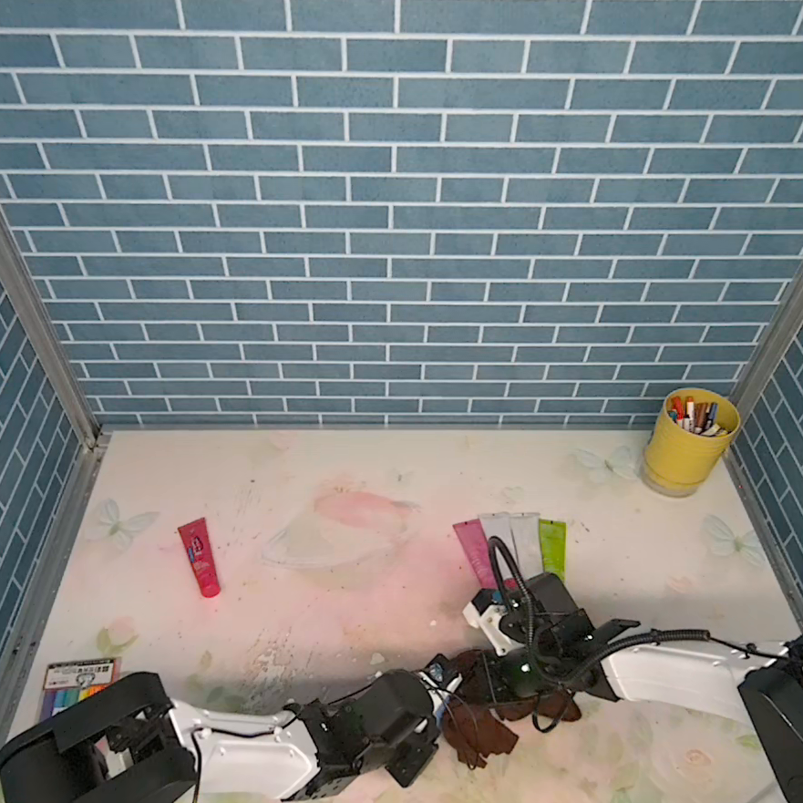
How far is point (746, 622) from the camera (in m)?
0.99
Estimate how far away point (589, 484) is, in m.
1.17
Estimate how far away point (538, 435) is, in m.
1.25
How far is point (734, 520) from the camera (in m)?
1.12
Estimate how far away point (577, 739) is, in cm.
87.8
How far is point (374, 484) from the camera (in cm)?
115.7
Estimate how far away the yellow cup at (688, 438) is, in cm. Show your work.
Edge pixels: (653, 425), (724, 451)
Physical size ≈ 11.4 cm
Apparent size = √((724 − 653)² + (451 − 425)²) = 76 px
Focal length ≈ 670 px
Depth = focal length × physical size / apparent size = 670 × 11.4 / 76 = 100.5 cm
